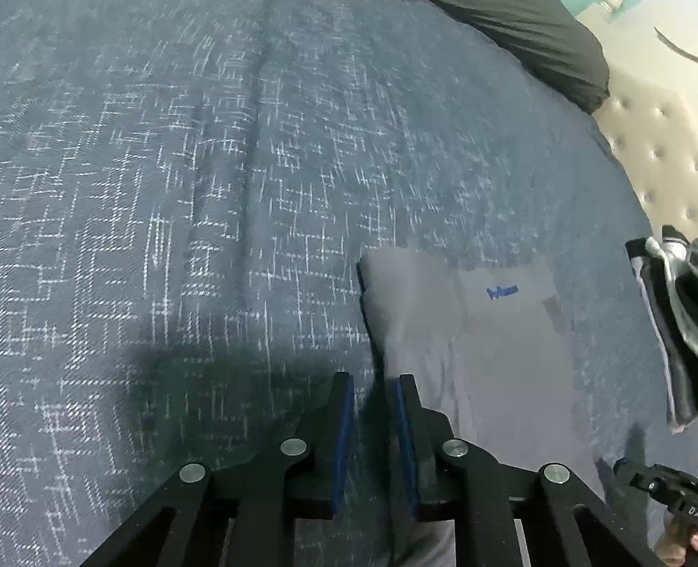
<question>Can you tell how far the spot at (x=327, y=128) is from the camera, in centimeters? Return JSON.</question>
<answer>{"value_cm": 15.9}</answer>
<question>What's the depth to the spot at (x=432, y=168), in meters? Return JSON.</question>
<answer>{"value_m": 0.191}</answer>
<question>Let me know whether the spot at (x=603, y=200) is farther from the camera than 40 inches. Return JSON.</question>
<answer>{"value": false}</answer>
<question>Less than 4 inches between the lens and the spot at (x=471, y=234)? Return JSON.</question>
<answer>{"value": false}</answer>
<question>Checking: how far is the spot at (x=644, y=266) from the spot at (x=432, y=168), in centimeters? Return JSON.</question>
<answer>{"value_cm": 46.5}</answer>
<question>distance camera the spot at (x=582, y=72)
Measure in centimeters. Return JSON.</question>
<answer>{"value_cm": 50.9}</answer>
